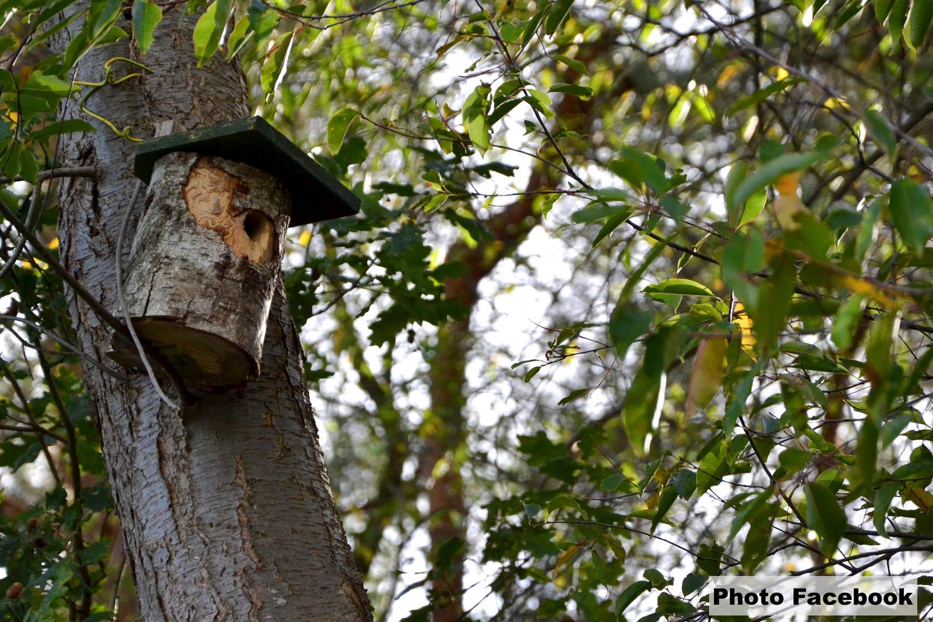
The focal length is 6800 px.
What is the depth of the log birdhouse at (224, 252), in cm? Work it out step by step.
Endpoints: (234, 120), (234, 386)
Physical span ~ 30.7 cm
Apparent span = 386 - 120 = 266 px
Depth = focal length * physical span / apparent span = 6800 * 30.7 / 266 = 784.8 cm
